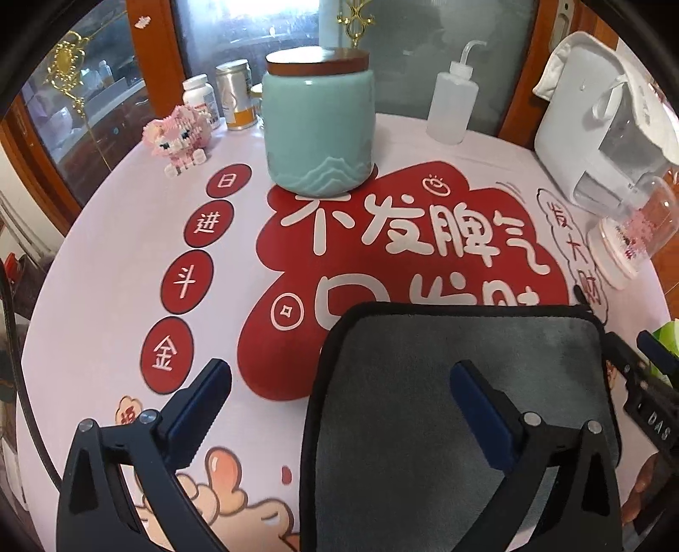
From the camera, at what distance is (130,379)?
15.8 centimetres

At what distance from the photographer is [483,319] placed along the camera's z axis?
183 millimetres

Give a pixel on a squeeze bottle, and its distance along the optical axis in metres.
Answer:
(452, 106), 0.274 metres

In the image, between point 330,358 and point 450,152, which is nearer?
point 330,358

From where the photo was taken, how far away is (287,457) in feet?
0.465

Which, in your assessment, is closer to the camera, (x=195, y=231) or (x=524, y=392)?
(x=524, y=392)

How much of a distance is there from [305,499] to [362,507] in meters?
0.036

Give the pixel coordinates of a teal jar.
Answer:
(318,128)

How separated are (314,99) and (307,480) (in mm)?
265

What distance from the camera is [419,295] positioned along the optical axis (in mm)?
201

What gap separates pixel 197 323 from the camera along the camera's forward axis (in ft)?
0.608

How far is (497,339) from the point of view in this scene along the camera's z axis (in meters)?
0.174

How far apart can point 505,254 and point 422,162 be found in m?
0.155

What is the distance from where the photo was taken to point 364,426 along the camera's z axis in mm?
147

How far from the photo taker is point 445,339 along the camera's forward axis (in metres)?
0.176

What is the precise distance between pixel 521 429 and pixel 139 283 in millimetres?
294

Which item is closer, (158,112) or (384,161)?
(384,161)

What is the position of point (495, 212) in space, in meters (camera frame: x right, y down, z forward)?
(0.184, -0.088, 0.255)

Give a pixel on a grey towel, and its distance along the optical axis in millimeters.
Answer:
(424, 396), 156 millimeters

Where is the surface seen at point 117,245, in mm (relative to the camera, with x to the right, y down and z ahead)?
(-261, -50, 225)

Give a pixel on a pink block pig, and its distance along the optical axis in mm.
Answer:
(178, 136), 245 mm
